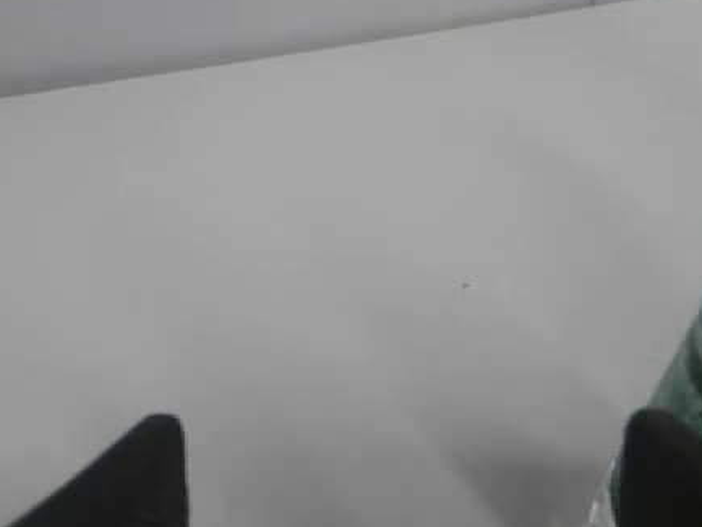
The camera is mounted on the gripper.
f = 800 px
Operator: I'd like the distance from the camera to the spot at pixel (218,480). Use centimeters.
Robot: Estimated at 21.2 cm.
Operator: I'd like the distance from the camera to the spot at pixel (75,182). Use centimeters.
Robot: Estimated at 30.4 cm.
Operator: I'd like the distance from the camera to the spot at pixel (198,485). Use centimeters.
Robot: Estimated at 21.0 cm.
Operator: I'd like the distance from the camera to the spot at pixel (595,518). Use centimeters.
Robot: Estimated at 21.9 cm.
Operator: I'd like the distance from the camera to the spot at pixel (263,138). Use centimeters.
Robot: Estimated at 35.0 cm.
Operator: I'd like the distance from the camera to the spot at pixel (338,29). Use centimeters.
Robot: Estimated at 43.7 cm.
